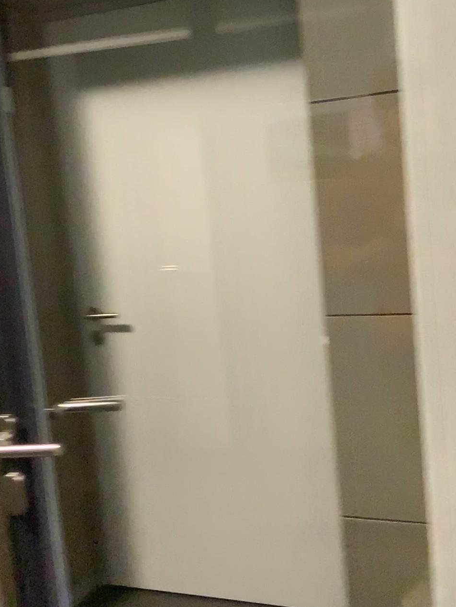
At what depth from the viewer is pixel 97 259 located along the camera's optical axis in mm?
2598

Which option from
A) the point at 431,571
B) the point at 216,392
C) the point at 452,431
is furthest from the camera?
the point at 216,392

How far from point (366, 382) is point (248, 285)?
702mm

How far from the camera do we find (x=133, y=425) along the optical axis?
2.68 m

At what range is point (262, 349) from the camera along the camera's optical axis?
2452 mm

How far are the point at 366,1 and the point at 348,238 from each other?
1.76 ft

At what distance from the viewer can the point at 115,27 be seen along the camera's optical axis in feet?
7.96

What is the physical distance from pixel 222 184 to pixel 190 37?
464 millimetres

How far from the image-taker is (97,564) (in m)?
2.81

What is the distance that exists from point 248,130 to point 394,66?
1.00 metres

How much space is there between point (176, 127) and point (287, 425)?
3.33 feet

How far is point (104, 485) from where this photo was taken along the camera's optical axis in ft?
9.08

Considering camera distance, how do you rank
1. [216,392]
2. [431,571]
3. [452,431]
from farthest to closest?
[216,392], [431,571], [452,431]

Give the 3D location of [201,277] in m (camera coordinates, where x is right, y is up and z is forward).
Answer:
(-0.09, 0.08, 2.48)

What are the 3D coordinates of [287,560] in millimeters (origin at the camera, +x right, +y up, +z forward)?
(196, -848, 2551)

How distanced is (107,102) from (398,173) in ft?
3.80

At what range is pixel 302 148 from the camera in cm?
230

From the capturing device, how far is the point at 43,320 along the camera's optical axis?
2.63m

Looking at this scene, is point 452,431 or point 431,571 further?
point 431,571

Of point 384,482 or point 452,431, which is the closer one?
point 452,431

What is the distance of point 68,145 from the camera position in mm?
2560

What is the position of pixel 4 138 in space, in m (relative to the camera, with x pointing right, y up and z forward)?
(-0.69, 0.51, 2.34)
